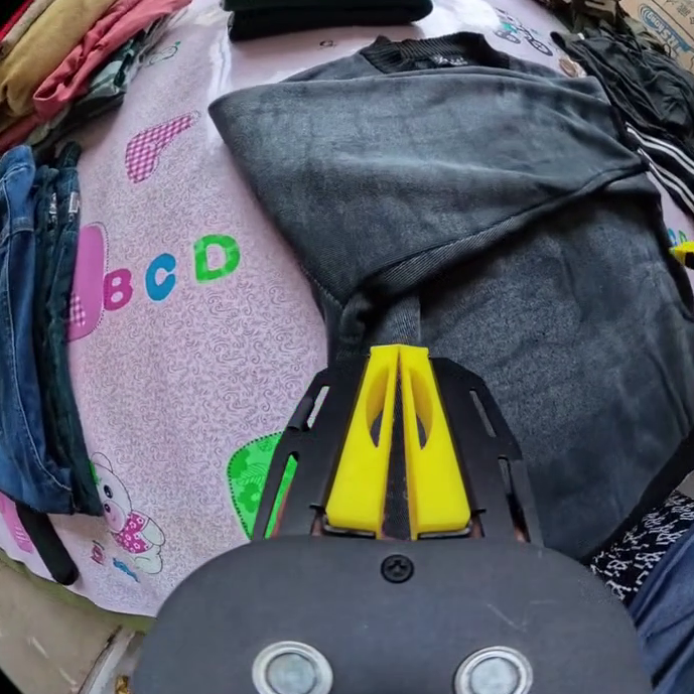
From the viewpoint of this photo, the spot at <368, 225> is 0.20 metres away.
The spot at <514, 135> lies at roughly 0.21 metres from the camera.
The spot at <189, 142> and the spot at <368, 225> sit about 0.23 metres from each other.
In the real scene, the spot at <280, 573> and the spot at <339, 162> are separated by 0.25 metres, point to point.
Between the spot at <189, 142> and the spot at <339, 162>, the one more in the foreground is the spot at <339, 162>.
The range from the camera to the spot at <280, 573> is 0.05 metres.
From the viewpoint of this photo, the spot at <242, 475> is 0.22 metres away.
